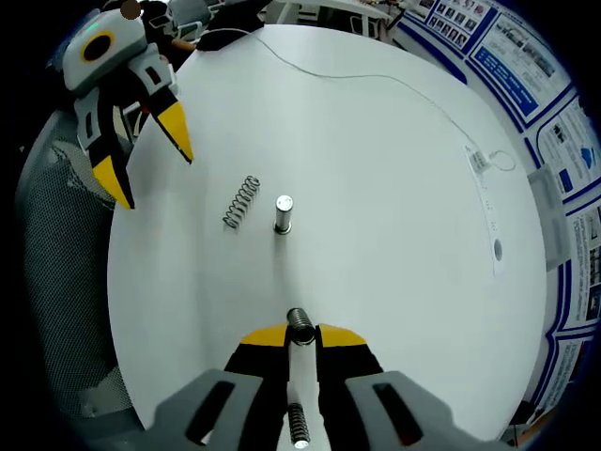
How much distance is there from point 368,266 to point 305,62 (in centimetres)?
36.5

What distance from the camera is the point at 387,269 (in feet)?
0.623

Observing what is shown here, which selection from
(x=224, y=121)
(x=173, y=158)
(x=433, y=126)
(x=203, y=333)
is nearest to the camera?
(x=203, y=333)

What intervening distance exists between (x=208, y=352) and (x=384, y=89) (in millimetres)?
466

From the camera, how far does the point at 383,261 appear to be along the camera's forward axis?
0.191m

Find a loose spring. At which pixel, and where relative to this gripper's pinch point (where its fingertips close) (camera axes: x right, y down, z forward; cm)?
[241,202], offset (-6.3, -9.0, 5.6)

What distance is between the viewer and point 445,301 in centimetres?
19.1

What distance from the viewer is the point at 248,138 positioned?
0.676 feet

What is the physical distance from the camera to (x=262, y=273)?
0.172 meters

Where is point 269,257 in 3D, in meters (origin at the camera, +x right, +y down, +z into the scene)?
(-0.031, 0.023, 0.177)

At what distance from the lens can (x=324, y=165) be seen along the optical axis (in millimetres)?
209

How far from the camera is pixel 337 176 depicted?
0.683 ft

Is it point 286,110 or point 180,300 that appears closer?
point 180,300

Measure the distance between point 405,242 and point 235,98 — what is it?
11.51 inches

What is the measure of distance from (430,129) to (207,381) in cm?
41.3

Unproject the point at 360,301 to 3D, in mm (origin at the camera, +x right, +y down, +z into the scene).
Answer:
(54, 66, 178)

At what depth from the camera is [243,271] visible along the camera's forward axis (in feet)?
0.559

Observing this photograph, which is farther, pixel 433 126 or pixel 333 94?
pixel 433 126
